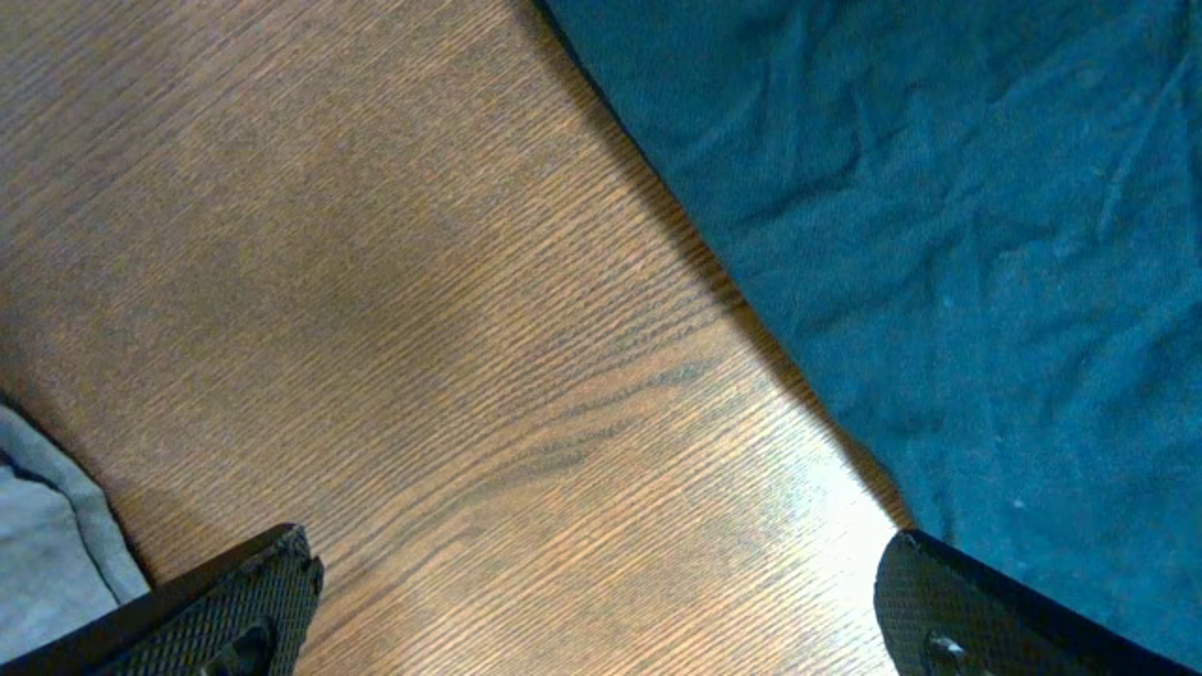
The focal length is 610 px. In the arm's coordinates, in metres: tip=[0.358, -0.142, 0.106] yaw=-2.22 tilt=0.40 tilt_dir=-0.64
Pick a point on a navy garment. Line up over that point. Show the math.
Navy garment: at (924, 156)
Going straight down, the gripper lands at: (598, 426)
Offset right in the image ≈ 0.101 m
Offset up in the image ≈ 0.088 m
Image right, in the arm's axes = (cos(yaw), sin(yaw)) = (cos(-2.22), sin(-2.22)) = (-0.605, -0.797)
Image up, in the arm's axes = (-sin(yaw), cos(yaw)) = (0.797, -0.605)
Move = offset right · image right + offset up · image up = 0.101 · (-0.605, -0.797) + 0.088 · (0.797, -0.605) = (0.009, -0.134) m
Goal = tip + move = (0.358, -0.142) + (0.009, -0.134) = (0.367, -0.276) m
Distance to move = √(0.009² + (-0.134)²) = 0.134 m
Lined up before the move (within 0.02 m)? 0.134 ≥ 0.02, so no
